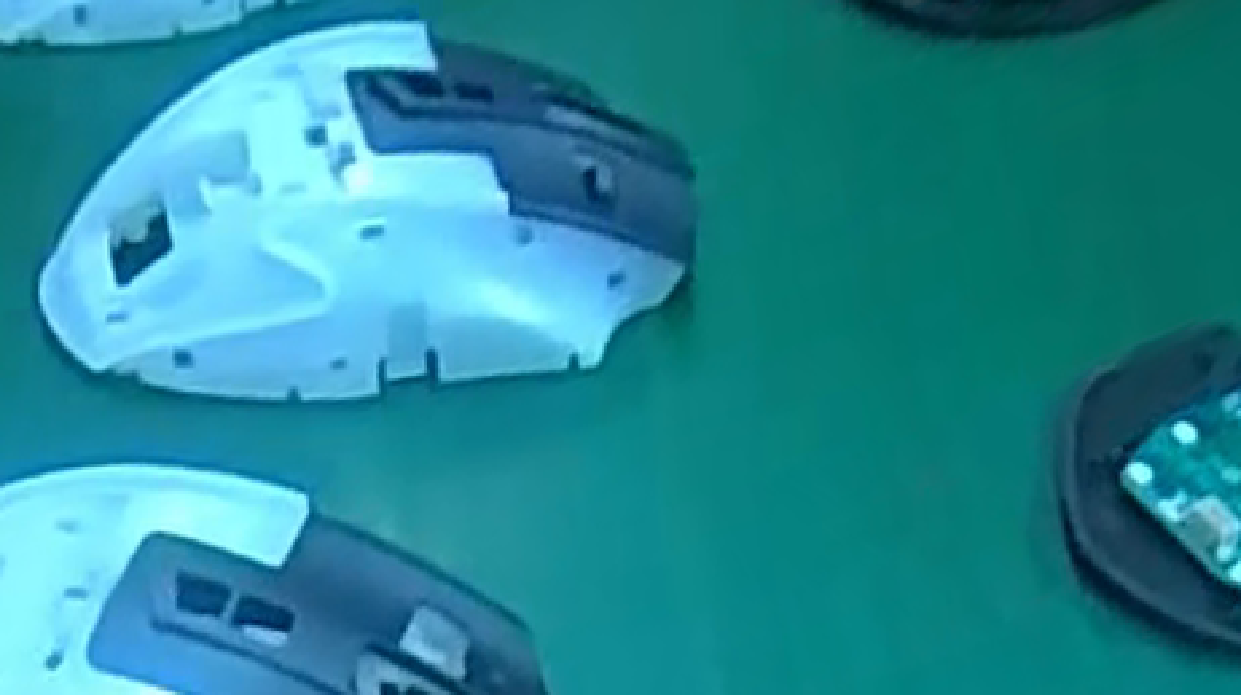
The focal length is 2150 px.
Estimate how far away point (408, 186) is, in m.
0.36
